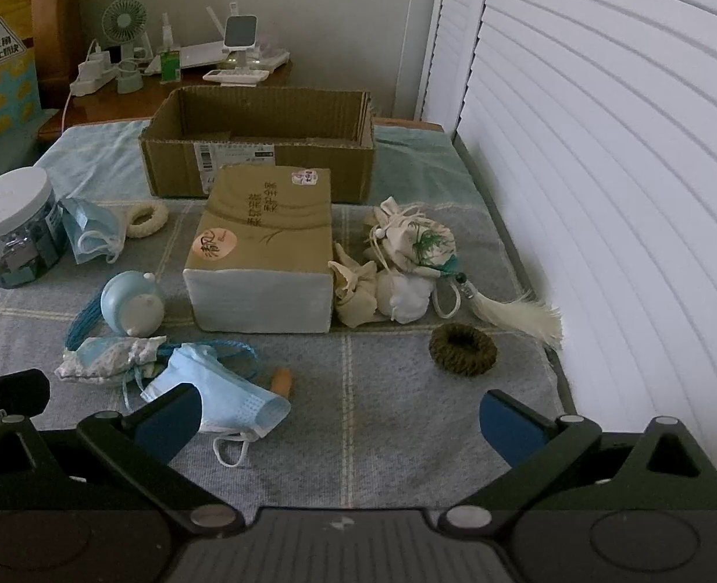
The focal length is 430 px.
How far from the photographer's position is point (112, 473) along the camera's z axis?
64 mm

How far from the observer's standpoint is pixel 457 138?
0.598 metres

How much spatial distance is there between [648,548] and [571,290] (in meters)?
0.297

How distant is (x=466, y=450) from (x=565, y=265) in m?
0.169

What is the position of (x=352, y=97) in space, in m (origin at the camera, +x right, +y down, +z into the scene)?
(-0.006, -0.221, 0.460)

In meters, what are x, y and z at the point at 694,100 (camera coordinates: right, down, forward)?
(0.184, -0.104, 0.165)

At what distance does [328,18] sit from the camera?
2.939 feet

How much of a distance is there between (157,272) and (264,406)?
184 mm

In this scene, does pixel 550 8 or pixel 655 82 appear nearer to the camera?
pixel 655 82

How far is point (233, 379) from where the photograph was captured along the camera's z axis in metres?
0.232

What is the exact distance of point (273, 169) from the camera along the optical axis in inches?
13.35

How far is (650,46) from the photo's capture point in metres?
0.192

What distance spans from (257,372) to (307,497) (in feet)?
0.297

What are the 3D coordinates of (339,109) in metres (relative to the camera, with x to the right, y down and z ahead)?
(-0.021, -0.210, 0.469)

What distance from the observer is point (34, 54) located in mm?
647

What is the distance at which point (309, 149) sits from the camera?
0.370 meters

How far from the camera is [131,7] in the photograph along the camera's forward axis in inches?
25.60

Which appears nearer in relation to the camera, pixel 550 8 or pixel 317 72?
pixel 550 8

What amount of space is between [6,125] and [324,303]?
91.2 cm

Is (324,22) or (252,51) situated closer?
(252,51)

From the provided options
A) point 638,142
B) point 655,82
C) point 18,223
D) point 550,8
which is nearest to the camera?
point 655,82

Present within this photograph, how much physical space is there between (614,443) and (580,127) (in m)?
0.290

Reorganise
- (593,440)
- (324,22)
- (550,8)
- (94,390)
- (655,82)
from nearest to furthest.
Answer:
1. (593,440)
2. (655,82)
3. (94,390)
4. (550,8)
5. (324,22)
